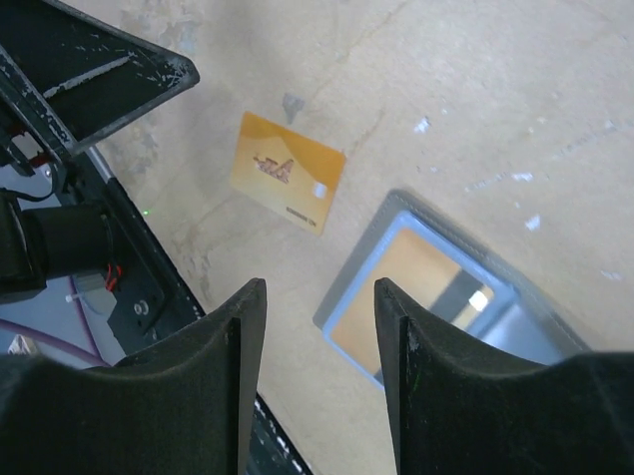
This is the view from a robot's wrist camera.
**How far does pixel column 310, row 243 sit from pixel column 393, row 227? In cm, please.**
~6.6 cm

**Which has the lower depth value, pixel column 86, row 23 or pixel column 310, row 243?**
pixel column 86, row 23

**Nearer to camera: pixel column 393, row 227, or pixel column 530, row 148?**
pixel column 530, row 148

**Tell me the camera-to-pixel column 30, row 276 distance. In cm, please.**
~29.2 cm

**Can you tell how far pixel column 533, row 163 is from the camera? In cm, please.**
~17.3 cm

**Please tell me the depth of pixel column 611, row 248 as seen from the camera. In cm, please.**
~16.1 cm

